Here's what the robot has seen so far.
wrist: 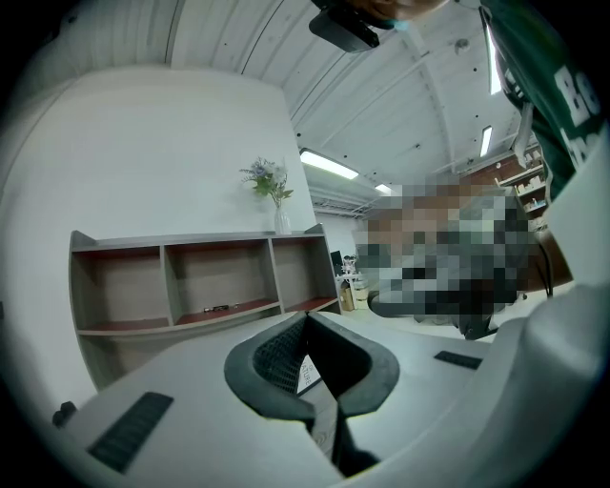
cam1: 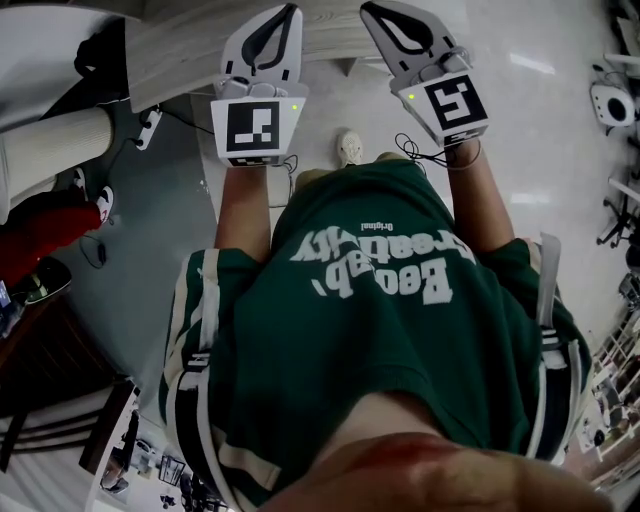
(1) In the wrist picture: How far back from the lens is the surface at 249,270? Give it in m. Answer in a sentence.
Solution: As far as I can tell, the surface at 249,270 is 0.55 m from the camera.
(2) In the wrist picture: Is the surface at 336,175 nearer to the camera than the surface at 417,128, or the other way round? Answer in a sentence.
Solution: Out of the surface at 417,128 and the surface at 336,175, closest to the camera is the surface at 417,128.
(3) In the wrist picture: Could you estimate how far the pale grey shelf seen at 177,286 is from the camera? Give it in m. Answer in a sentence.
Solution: The range from the camera to the pale grey shelf seen at 177,286 is 0.39 m.
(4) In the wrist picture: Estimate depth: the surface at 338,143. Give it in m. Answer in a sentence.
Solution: From where the picture was taken, the surface at 338,143 is about 2.34 m away.
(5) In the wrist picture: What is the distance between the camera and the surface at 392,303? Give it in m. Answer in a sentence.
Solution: The surface at 392,303 sits 0.12 m from the camera.
